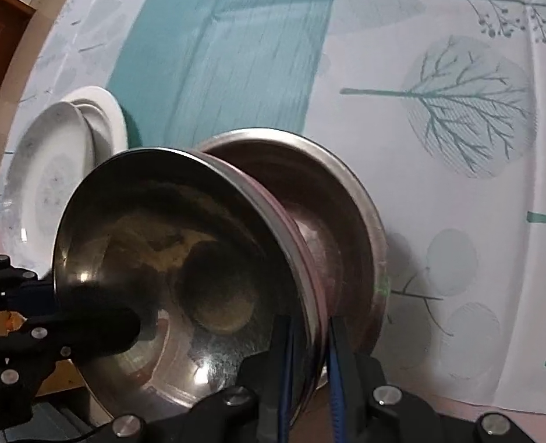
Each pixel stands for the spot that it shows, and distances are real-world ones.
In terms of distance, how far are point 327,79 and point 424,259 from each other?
13.0 cm

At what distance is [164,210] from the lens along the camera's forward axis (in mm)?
147

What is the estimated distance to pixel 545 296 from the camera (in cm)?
14.8

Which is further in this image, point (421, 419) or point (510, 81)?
point (510, 81)

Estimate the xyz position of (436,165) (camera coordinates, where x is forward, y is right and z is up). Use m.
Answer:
(0.184, 0.092, 0.032)

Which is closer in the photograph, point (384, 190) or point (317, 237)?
point (317, 237)

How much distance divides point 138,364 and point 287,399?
9.9 centimetres

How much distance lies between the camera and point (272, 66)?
9.40 inches

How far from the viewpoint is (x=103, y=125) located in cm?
29.1

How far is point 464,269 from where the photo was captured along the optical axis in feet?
0.56

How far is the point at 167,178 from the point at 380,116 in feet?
0.44

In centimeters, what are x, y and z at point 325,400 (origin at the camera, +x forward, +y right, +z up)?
(18.9, 2.9, -10.6)

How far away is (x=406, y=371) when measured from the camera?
174 mm

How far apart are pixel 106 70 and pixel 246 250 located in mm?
301

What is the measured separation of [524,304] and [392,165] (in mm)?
110

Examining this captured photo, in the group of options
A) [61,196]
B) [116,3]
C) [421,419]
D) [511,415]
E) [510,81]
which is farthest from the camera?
[116,3]

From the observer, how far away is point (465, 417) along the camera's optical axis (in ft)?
0.51

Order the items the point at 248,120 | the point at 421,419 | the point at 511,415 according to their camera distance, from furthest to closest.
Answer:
the point at 248,120, the point at 511,415, the point at 421,419

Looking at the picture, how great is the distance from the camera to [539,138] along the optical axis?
0.16 m

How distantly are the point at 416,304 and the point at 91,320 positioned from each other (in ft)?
0.53

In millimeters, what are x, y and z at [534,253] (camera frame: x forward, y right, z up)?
(154, 141, -16)

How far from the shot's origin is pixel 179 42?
0.932ft
